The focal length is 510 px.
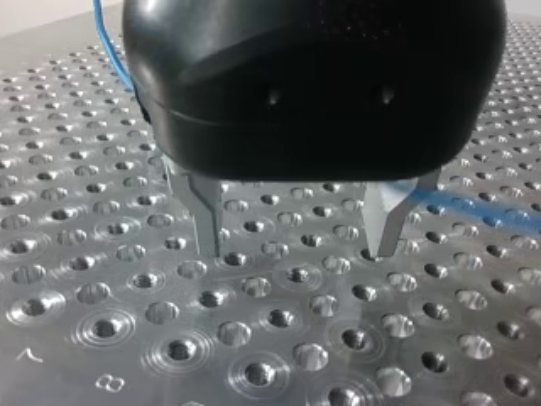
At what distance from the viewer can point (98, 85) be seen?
277 mm

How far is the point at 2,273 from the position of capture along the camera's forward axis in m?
0.140

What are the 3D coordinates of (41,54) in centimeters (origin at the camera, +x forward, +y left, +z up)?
(31.5, 14.0, 9.0)

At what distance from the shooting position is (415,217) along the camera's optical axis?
7.54 inches

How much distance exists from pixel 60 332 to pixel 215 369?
0.130ft

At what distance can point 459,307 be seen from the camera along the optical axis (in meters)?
0.149

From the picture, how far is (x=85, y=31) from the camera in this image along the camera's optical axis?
37.3 centimetres

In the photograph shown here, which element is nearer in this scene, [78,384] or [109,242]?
[78,384]

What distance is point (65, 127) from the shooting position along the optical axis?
0.750 ft

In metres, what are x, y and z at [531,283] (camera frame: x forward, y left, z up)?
(0.163, -0.082, -0.025)

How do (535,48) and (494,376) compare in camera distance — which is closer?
(494,376)

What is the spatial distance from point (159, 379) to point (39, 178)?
10.8 cm

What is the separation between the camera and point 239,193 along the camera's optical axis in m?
0.192

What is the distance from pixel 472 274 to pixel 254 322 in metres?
0.074

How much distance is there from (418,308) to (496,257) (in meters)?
0.044

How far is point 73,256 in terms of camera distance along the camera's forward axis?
0.150 metres

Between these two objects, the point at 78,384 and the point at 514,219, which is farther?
the point at 514,219

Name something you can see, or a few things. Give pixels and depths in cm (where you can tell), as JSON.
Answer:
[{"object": "perforated table", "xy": [63, 279], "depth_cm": 14.1}, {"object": "blue cable", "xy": [502, 217]}]
